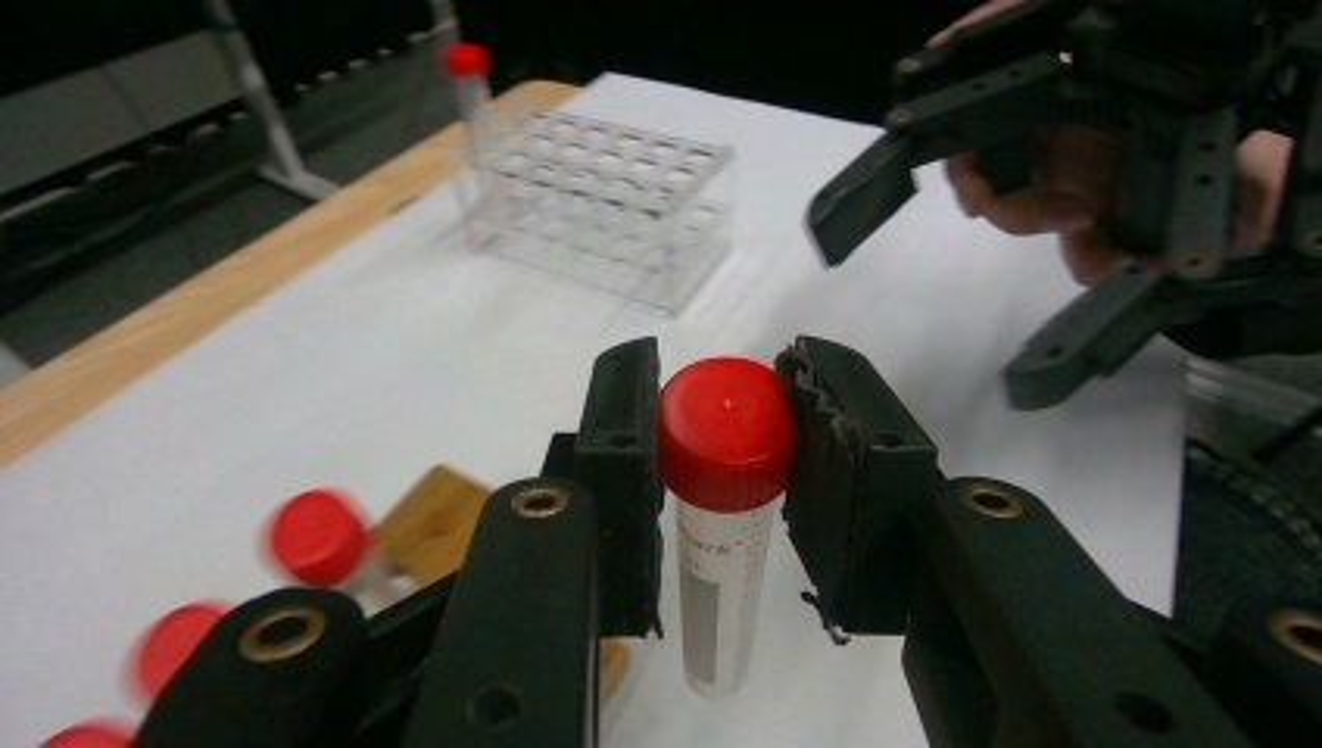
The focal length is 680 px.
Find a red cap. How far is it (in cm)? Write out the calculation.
Location: (319, 531)
Endpoints: (286, 504), (350, 568)
Apparent span = √((350 − 286)² + (568 − 504)²) = 91 px
True span ≈ 2.1 cm
Depth = focal length × true span / apparent span = 680 × 2.1 / 91 = 15.7 cm
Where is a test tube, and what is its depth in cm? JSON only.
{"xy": [721, 419], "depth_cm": 8.5}
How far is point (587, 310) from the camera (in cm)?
40.9
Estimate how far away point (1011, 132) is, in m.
0.208
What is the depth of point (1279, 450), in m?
1.055
